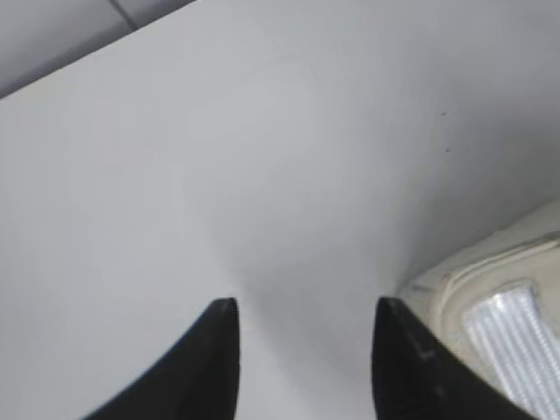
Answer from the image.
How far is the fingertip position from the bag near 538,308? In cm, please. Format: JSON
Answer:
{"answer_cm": 18.4}
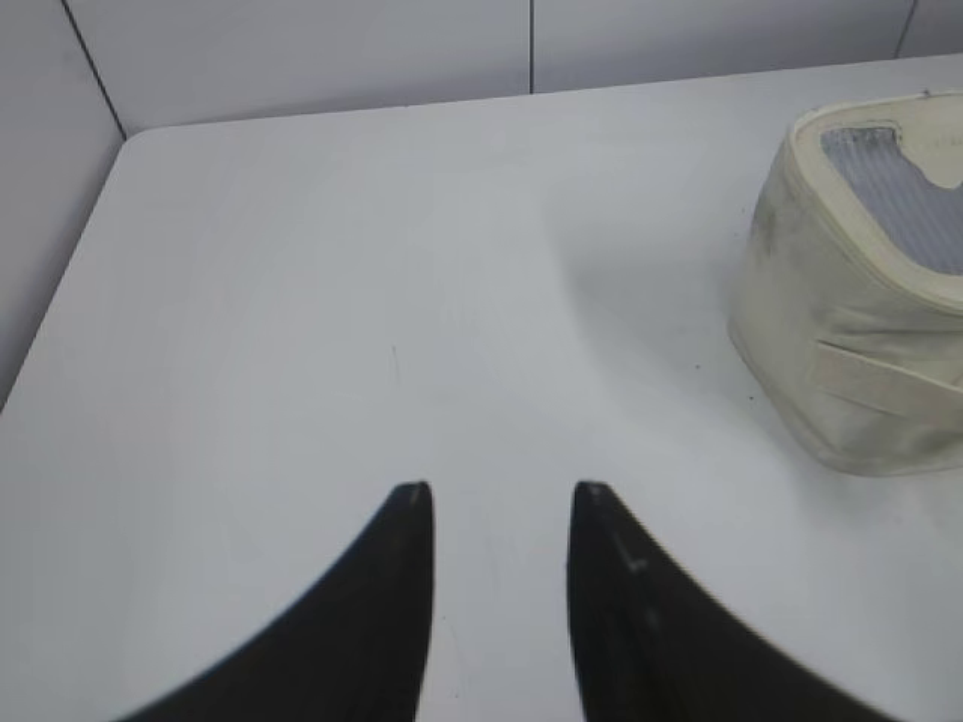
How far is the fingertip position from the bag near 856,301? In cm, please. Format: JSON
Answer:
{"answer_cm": 27.1}
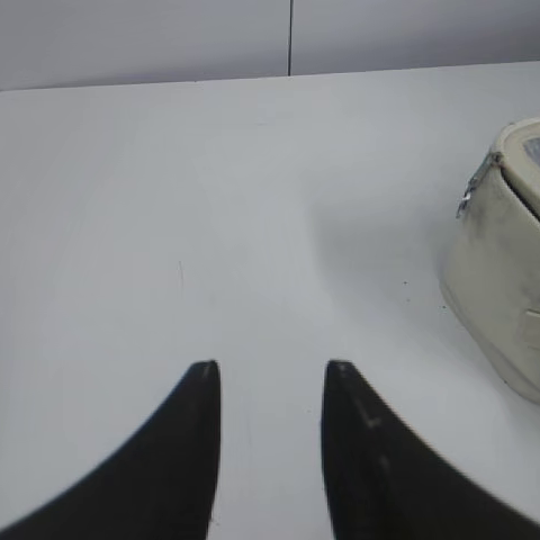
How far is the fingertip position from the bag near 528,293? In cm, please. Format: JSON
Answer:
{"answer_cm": 28.8}
